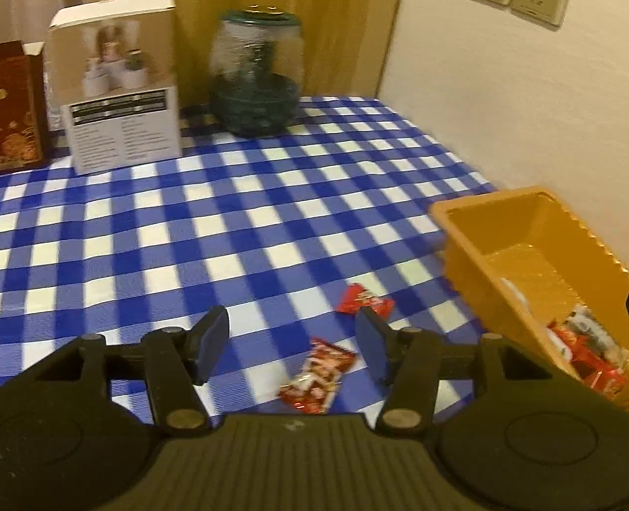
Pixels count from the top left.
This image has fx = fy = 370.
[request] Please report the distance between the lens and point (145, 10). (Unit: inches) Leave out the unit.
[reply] 10.6
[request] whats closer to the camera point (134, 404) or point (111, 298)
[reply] point (134, 404)
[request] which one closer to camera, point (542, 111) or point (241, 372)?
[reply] point (241, 372)
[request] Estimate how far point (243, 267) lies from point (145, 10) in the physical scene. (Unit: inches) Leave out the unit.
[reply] 10.6
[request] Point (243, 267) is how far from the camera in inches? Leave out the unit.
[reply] 12.2
